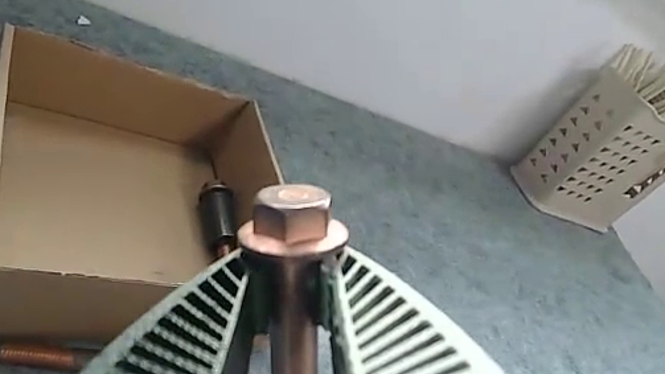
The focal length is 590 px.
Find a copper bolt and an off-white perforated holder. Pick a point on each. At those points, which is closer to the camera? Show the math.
Copper bolt: at (294, 342), depth ≈ 11.4 cm
Off-white perforated holder: at (611, 148), depth ≈ 60.9 cm
Compare the depths: 11.4 < 60.9
Answer: copper bolt
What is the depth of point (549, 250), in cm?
60.6
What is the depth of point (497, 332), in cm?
45.2
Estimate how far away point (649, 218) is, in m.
0.831
